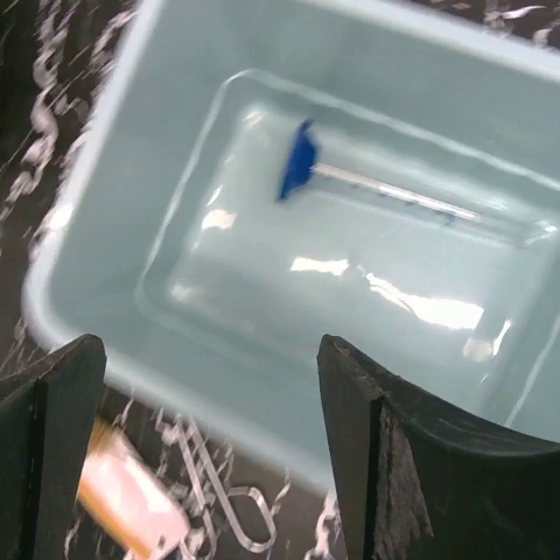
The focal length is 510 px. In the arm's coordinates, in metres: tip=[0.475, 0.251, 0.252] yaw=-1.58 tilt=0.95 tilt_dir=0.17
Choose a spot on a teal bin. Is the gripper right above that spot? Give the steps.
Teal bin: pixel (540, 308)
Where the gripper would land: (296, 325)
Gap right in the picture ~ 0.158 m
Gap up in the picture ~ 0.010 m
Picture right, in the arm's axes = (cos(yaw), sin(yaw)) = (cos(-1.58), sin(-1.58)) = (-0.009, -1.000)
Picture up, in the arm's axes = (-sin(yaw), cos(yaw)) = (1.000, -0.009)
Move = gap right * picture right + gap up * picture up = 0.158 * (-0.009, -1.000) + 0.010 * (1.000, -0.009) = (0.009, -0.158) m
Target = tip + move = (0.475, 0.251) + (0.009, -0.158) = (0.484, 0.093) m
Distance to move = sqrt(0.009**2 + (-0.158)**2) = 0.158 m
Lined up (within 0.02 m)? 0.158 >= 0.02, so no
